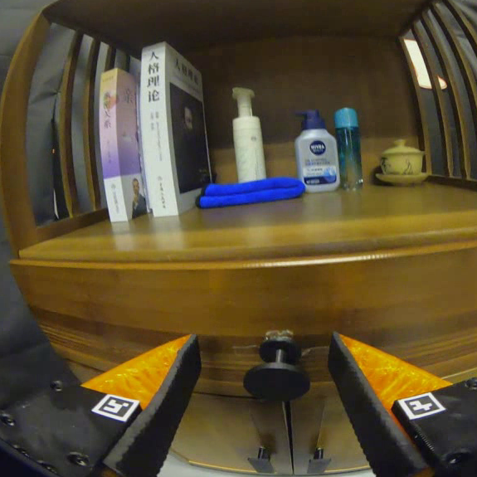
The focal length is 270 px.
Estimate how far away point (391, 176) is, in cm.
38.7
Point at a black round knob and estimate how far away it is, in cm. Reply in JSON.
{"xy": [275, 382], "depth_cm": 11.7}
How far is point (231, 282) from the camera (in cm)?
15.3
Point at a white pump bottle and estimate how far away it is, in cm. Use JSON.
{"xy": [245, 123], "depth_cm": 36.7}
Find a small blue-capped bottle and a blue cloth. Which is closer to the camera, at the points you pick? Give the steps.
Small blue-capped bottle: at (348, 143), depth ≈ 37.4 cm
Blue cloth: at (271, 189), depth ≈ 33.5 cm
Comparison: 33.5 < 37.4
Closer: blue cloth
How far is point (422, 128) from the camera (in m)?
0.412
